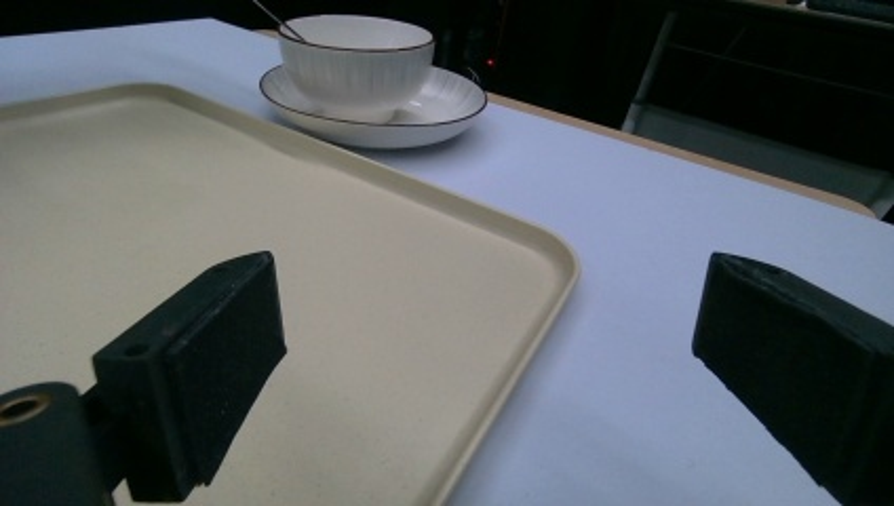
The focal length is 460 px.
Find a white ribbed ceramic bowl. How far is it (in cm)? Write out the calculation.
Pixel: (359, 66)
Endpoints: (285, 68), (429, 68)
Apparent size = 429 − 285 = 144 px
Real size ≈ 10.0 cm
Depth = focal length × real size ÷ apparent size = 460 × 10.0 ÷ 144 = 31.9 cm
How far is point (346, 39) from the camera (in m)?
0.38
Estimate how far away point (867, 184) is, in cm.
129.6
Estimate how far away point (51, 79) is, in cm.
38.3
